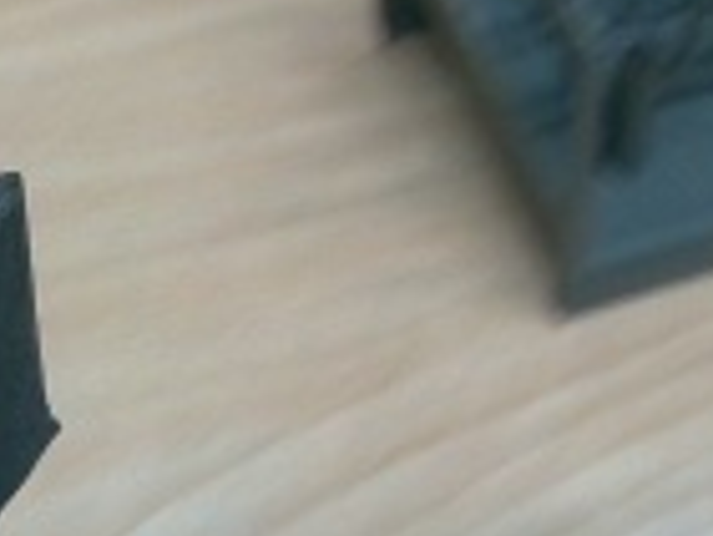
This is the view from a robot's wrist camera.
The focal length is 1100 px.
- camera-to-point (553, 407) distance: 19 cm
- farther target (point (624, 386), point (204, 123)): Point (204, 123)
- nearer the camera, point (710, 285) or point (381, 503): Point (381, 503)
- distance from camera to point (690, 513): 17 cm
